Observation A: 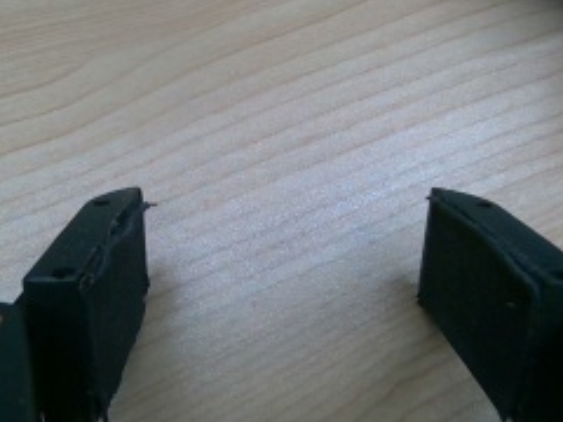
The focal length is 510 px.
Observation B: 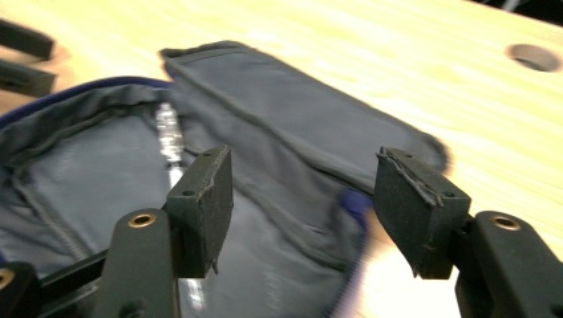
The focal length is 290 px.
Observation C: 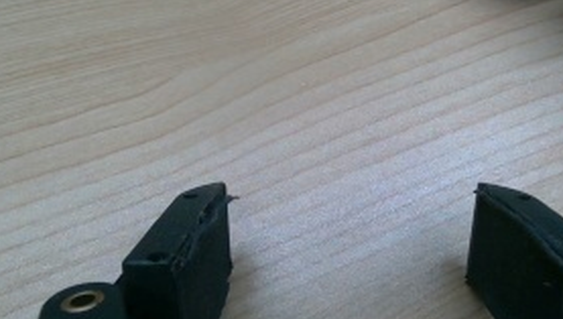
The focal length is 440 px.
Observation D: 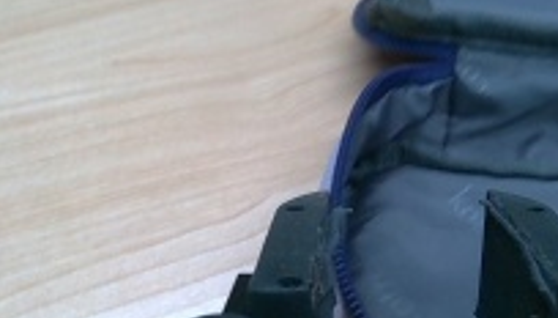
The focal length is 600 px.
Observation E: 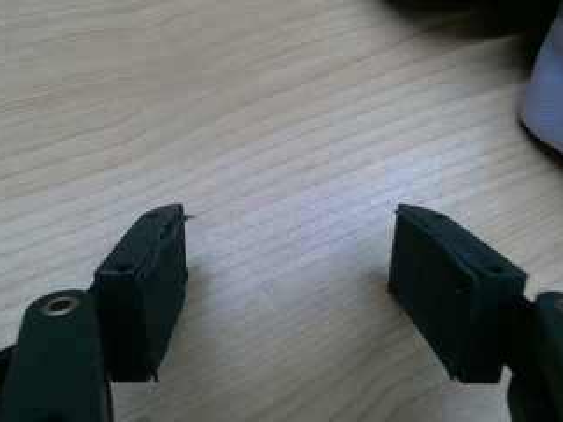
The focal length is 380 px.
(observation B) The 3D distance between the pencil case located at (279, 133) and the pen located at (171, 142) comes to 0.082 meters.
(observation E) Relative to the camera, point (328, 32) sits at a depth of 0.165 meters.
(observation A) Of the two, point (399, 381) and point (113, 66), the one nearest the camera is point (399, 381).
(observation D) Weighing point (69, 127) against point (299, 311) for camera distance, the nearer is point (299, 311).
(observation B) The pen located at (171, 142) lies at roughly 0.202 meters from the camera.
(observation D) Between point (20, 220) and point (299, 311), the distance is 0.150 meters.
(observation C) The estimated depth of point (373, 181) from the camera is 0.119 meters.
